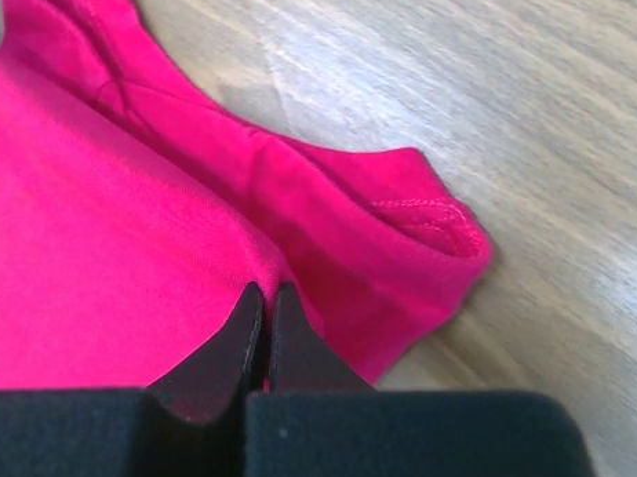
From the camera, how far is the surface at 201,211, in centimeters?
Close to 18 cm.

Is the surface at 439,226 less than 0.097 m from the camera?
No.

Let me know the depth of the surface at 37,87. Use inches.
It's about 8 in away.

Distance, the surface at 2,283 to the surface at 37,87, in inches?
4 in

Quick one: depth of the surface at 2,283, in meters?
It's about 0.25 m away.

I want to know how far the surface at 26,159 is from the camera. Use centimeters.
It's about 23 cm away.

